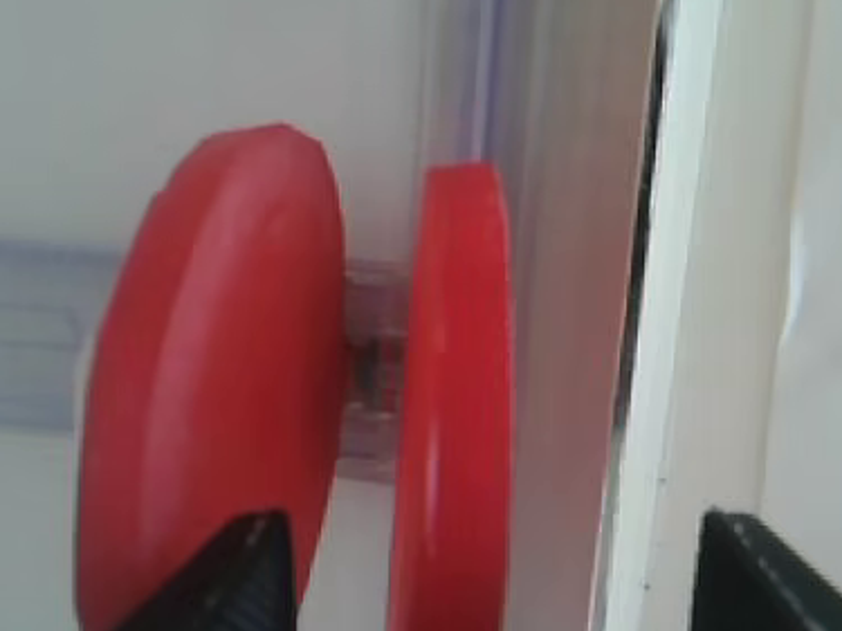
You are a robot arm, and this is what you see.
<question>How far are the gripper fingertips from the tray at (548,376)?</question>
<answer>I estimate 3 in.</answer>
